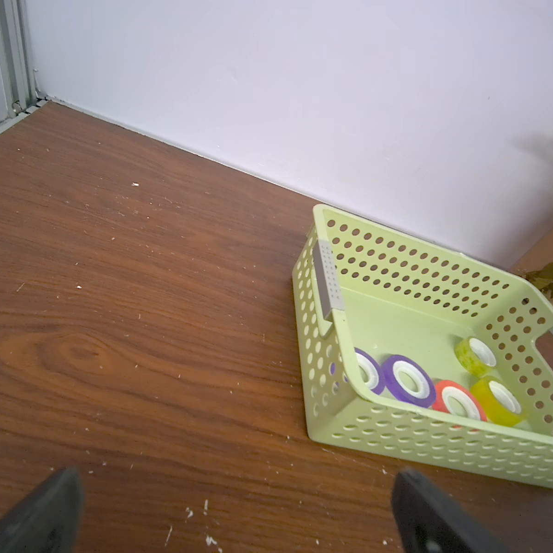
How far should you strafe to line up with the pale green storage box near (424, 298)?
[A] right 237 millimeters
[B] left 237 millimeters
A
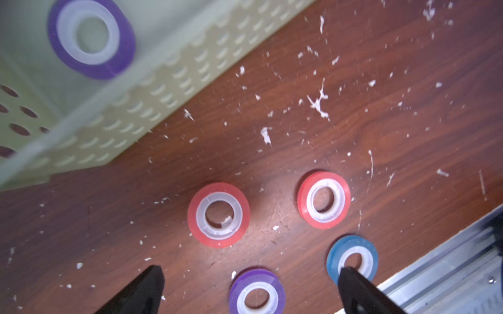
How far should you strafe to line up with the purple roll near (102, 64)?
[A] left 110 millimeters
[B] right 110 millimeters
A
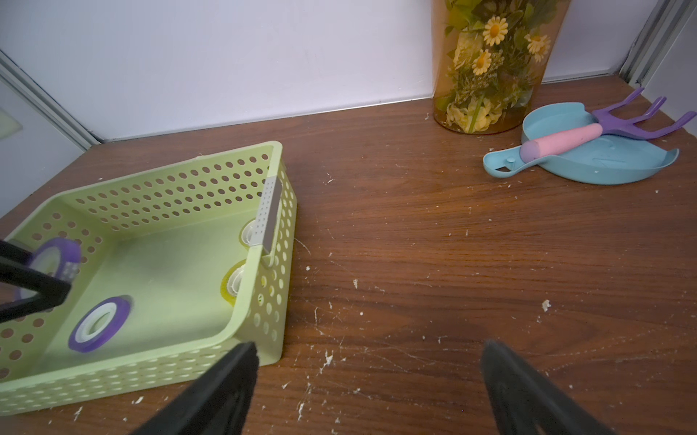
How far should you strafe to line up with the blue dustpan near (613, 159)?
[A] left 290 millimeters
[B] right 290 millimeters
B
